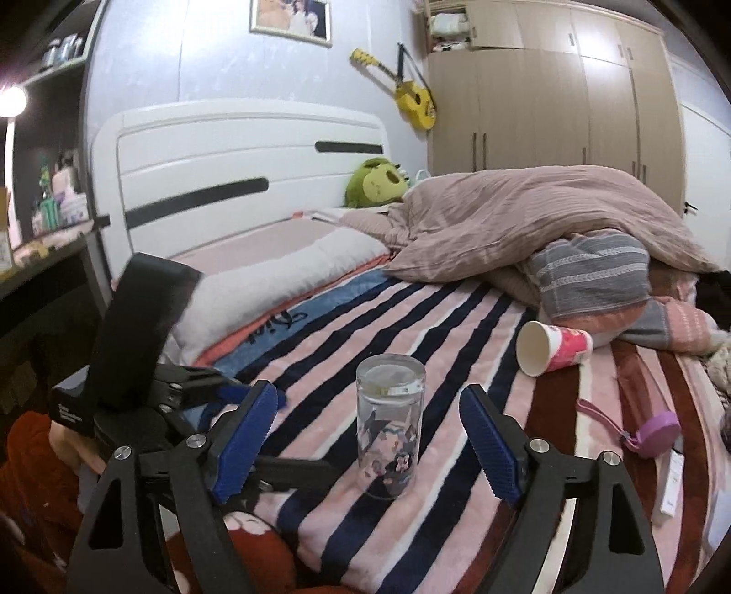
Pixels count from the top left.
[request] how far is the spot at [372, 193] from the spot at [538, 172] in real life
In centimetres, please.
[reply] Close to 77.1 cm.
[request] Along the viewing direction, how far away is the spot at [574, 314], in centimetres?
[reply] It's roughly 40.0 cm from the lens.
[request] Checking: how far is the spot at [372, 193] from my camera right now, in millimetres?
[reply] The camera is 1194 mm from the spot at [372, 193].
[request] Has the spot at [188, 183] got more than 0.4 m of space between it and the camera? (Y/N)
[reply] Y
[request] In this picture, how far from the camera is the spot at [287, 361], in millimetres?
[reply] Depth: 433 mm.
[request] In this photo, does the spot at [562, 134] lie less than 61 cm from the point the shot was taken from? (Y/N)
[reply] N
